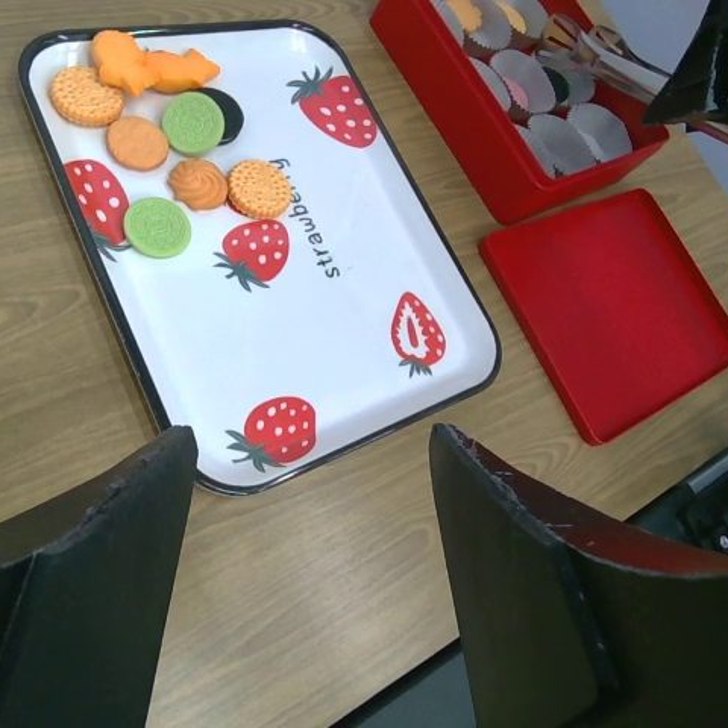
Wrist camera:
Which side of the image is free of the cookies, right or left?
right
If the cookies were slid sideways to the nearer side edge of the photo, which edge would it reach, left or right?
left
